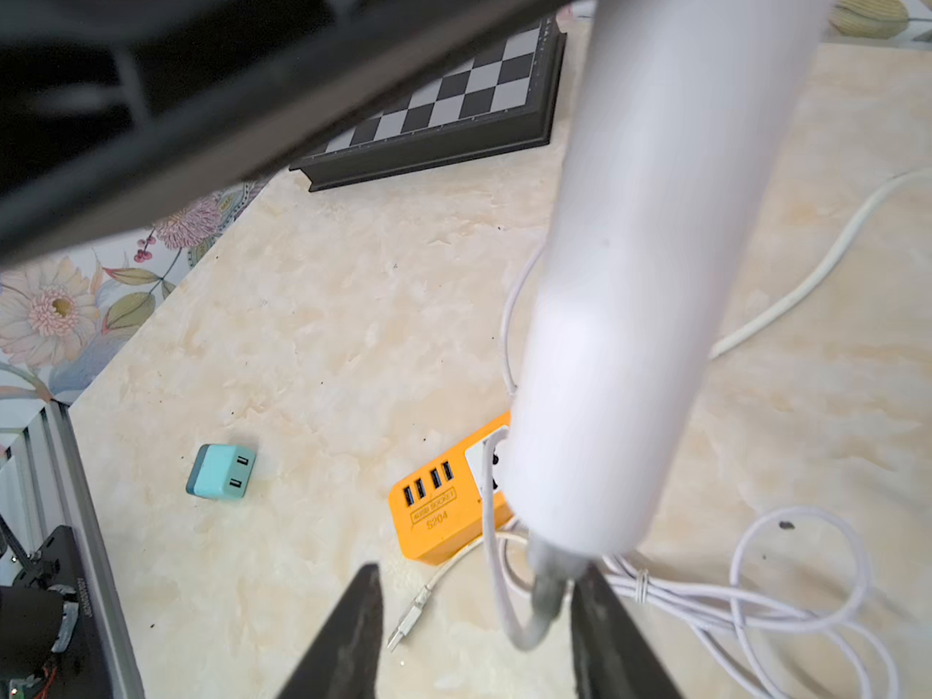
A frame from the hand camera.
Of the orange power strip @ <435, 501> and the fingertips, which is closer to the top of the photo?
The orange power strip @ <435, 501>.
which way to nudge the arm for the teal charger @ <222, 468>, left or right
Left.
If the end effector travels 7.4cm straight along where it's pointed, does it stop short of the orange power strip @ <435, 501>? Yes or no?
Yes.
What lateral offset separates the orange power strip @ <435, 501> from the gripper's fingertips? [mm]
Left: 28mm.
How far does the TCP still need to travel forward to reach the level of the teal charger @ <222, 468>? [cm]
25.8cm.
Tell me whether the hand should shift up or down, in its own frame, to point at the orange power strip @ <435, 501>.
Down.
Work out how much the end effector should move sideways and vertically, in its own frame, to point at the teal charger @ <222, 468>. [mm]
Left: 220mm; down: 207mm.
